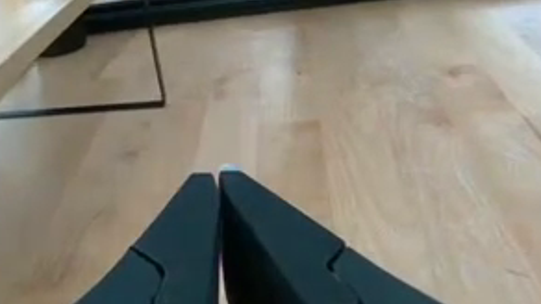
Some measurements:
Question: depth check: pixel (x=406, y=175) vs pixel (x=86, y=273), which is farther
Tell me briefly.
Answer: Farther: pixel (x=406, y=175)

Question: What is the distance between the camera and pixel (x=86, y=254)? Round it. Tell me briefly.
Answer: Roughly 0.36 m.

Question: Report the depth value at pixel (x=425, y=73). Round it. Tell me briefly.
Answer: About 0.53 m.

